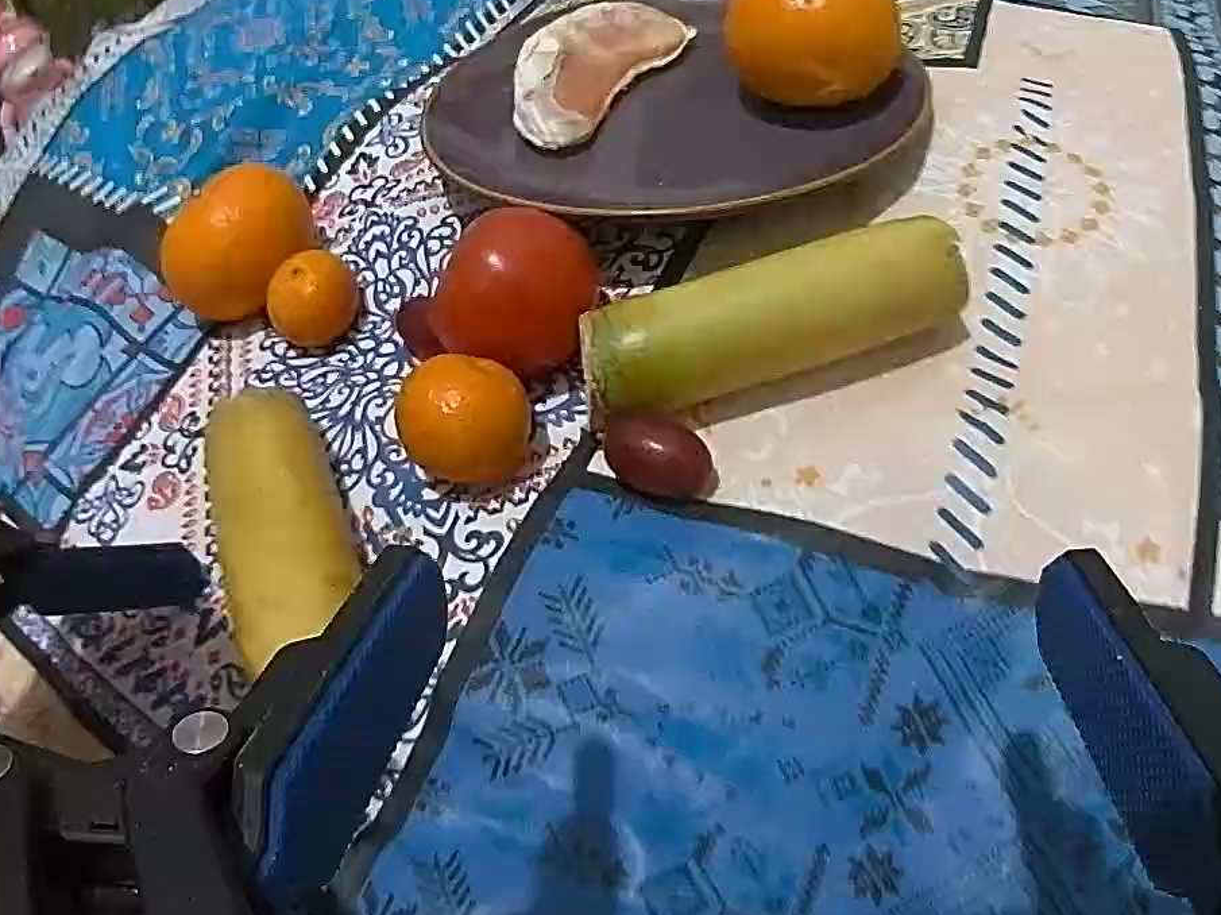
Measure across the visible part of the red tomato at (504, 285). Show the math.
Physical size ~ 4.0 cm
Edges: (447, 263), (580, 316)
Size in pixels = sqrt((580 - 447)**2 + (316 - 263)**2) = 143 px
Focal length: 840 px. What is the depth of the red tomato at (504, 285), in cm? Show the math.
Depth = focal length * physical size / size in pixels = 840 * 4.0 / 143 = 23.5 cm
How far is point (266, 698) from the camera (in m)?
0.07
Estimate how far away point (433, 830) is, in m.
0.15
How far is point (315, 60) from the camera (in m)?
0.38
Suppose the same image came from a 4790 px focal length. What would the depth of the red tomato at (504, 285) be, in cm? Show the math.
Depth = focal length * physical size / size in pixels = 4790 * 4.0 / 143 = 134.0 cm
